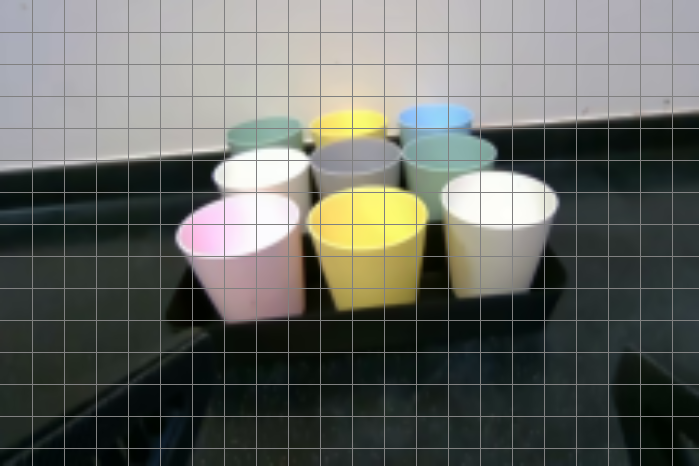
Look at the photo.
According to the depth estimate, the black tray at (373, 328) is 26.9 cm from the camera.
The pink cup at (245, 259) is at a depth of 23.6 cm.
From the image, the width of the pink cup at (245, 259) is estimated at 6.6 cm.
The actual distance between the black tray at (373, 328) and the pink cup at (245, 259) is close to 9.1 cm.
